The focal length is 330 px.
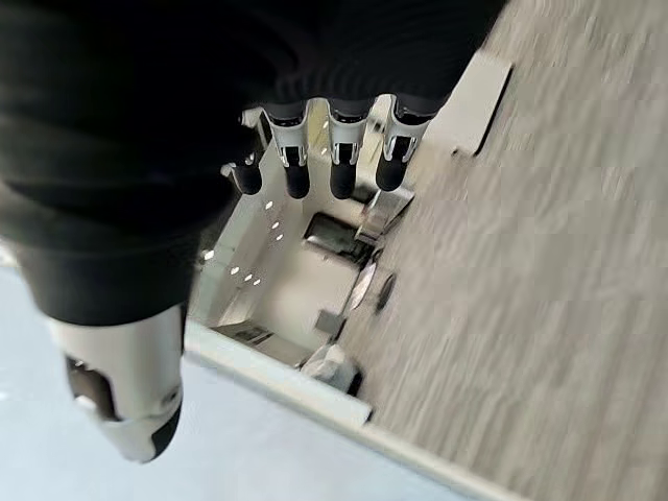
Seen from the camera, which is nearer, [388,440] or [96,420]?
[96,420]

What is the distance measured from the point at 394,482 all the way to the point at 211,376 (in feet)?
1.068

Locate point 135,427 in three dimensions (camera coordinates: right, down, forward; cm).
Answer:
(-4.6, 4.1, 8.4)

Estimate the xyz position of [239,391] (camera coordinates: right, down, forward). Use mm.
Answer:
(-123, 201, 525)

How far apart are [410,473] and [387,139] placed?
0.531m

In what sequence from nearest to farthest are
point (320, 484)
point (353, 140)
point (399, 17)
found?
point (399, 17) < point (353, 140) < point (320, 484)

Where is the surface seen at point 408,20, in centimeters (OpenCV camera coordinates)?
(1.7, -4.6, 6.1)

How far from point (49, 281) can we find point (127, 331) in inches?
0.67

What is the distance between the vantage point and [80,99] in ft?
0.146

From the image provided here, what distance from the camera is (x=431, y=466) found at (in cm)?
52.5

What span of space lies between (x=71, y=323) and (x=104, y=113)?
1.64 inches

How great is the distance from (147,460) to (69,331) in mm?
60

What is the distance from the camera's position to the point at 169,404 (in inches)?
3.49

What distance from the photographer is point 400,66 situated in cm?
7.1

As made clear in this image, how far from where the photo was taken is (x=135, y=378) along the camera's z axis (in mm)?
73

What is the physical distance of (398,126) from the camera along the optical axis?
0.128 m

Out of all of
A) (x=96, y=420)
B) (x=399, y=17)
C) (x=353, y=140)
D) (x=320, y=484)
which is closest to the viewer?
(x=399, y=17)

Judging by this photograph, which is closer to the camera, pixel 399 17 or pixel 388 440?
pixel 399 17

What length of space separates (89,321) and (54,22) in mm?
48

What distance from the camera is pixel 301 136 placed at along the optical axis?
0.474 ft

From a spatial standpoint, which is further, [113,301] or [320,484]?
[320,484]

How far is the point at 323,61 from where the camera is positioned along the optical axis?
6.5 centimetres

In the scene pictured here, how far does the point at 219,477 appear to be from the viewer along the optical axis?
0.491 metres
